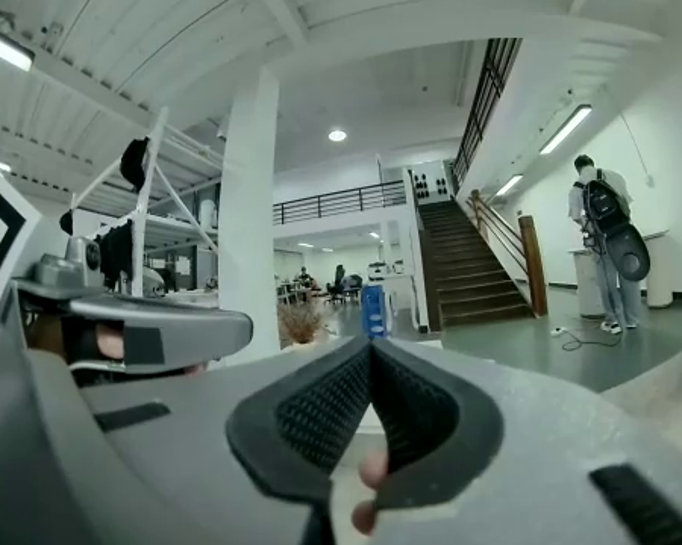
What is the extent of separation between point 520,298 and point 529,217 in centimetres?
111.6

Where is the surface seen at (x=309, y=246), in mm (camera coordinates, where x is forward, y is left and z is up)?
(8428, 1157, 961)

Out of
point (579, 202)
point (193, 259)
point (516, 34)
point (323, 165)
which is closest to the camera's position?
point (516, 34)

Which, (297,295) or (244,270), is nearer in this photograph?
(244,270)

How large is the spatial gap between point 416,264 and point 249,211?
2.199m

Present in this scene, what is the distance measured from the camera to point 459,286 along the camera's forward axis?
3.157m

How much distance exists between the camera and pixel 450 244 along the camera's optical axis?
166.76 inches

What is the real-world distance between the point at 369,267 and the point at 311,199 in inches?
127.33

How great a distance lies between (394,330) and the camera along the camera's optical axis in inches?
123.42

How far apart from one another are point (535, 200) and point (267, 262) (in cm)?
491.3

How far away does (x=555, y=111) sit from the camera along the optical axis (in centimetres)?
166.9

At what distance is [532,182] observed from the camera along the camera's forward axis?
335.7 centimetres

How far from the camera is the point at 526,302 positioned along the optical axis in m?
2.456

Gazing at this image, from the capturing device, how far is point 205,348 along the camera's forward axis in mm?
118

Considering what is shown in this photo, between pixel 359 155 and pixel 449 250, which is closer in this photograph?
pixel 449 250

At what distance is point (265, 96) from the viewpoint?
1282 mm

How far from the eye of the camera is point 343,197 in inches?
287.12

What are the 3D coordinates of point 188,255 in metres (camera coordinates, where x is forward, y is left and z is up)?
(6.577, 4.739, 0.381)

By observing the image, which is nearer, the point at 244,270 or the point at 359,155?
the point at 244,270

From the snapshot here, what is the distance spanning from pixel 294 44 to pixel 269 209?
1182 mm

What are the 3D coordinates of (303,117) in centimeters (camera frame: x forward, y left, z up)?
(595.2, 126.2, 466.2)

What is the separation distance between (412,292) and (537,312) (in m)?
1.613

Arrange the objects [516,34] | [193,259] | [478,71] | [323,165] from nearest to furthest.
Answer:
1. [516,34]
2. [478,71]
3. [193,259]
4. [323,165]
